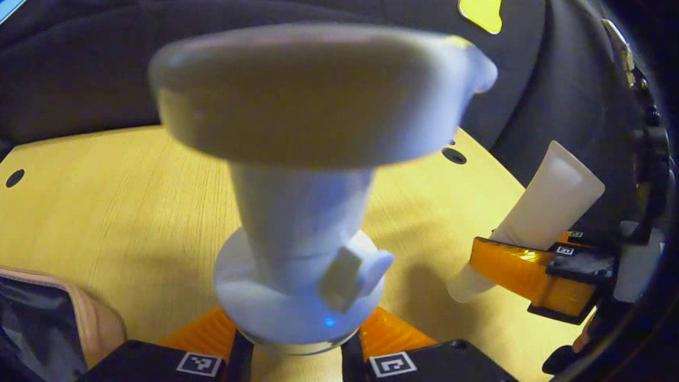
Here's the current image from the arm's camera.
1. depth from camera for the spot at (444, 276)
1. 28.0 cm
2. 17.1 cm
1
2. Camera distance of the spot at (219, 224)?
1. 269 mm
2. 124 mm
1
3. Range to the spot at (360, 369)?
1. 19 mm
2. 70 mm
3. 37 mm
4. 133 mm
2
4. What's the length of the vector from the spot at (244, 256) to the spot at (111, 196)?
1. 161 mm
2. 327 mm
2
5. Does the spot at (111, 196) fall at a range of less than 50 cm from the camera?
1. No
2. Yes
2
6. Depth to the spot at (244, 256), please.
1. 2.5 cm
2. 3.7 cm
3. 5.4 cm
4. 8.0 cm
4
